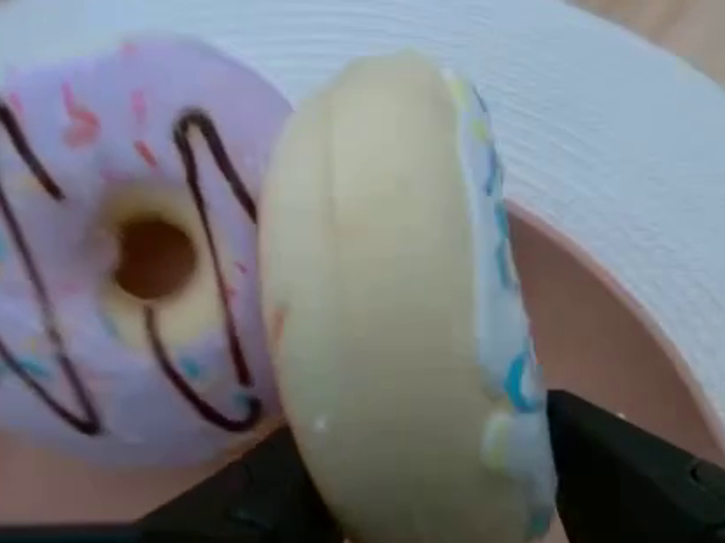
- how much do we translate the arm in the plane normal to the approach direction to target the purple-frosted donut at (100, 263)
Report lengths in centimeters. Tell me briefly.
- Approximately 6.2cm left and 3.1cm up.
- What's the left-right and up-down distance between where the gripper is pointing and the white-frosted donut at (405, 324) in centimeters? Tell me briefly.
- Shift it 0.9cm left and 3.2cm up.
